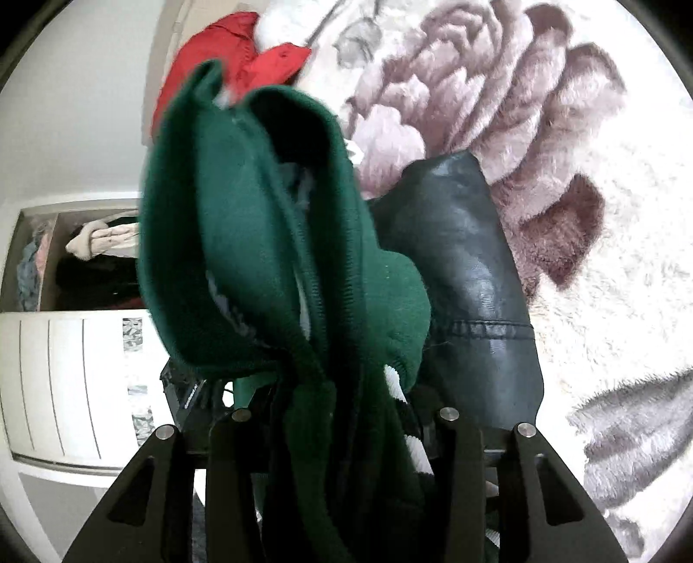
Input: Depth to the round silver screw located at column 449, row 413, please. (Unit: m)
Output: Close to 0.073 meters.
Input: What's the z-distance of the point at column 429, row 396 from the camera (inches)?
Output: About 3.4 inches from the camera.
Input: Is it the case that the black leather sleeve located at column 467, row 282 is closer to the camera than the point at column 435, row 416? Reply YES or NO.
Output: NO
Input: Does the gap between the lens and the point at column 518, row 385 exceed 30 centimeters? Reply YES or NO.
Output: NO
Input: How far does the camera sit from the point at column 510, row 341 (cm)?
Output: It's 12.4 centimeters away.
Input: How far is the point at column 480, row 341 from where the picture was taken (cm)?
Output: The point at column 480, row 341 sits about 13.2 centimeters away.
